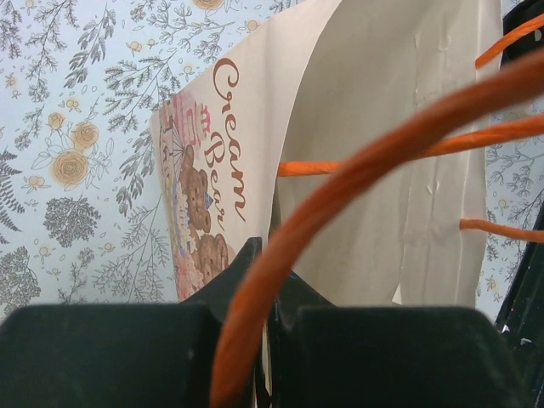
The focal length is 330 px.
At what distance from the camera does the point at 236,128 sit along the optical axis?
14.3cm

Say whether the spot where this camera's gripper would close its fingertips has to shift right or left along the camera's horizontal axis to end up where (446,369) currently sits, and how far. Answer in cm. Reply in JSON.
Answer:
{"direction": "right", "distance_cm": 1.8}

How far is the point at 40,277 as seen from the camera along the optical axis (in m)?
0.370

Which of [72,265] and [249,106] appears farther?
[72,265]

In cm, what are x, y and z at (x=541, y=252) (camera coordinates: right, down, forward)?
(32.8, 5.3, 39.2)

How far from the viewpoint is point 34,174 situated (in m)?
0.377

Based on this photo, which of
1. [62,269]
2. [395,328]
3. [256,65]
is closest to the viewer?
[395,328]

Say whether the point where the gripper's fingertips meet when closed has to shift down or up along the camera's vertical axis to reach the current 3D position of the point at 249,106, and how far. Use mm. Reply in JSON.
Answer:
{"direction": "up", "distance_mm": 58}

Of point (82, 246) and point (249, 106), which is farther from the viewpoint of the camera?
point (82, 246)

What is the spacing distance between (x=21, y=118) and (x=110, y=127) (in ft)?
0.339

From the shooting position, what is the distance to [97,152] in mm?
381

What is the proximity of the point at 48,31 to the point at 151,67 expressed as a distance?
12.9 centimetres

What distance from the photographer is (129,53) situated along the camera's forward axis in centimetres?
38.9

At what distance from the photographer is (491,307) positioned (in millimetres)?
383

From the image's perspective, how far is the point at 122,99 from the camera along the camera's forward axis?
1.264 ft

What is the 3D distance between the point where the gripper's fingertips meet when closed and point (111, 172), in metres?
0.295

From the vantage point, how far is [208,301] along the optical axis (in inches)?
3.16

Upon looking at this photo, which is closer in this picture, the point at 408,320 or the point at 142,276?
the point at 408,320

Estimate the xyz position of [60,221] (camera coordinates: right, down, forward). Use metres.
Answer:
(-0.232, 0.016, 0.374)

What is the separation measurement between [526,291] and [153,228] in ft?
1.451

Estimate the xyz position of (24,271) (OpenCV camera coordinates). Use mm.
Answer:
(-271, 72, 370)

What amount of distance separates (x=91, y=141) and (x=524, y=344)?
0.555m

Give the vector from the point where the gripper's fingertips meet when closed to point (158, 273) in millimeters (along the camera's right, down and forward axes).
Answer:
(-119, 56, 225)

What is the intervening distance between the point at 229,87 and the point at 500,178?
0.388m

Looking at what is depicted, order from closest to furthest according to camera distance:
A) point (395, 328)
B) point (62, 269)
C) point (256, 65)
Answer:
point (395, 328)
point (256, 65)
point (62, 269)

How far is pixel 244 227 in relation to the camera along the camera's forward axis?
0.150 m

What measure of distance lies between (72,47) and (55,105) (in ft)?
0.238
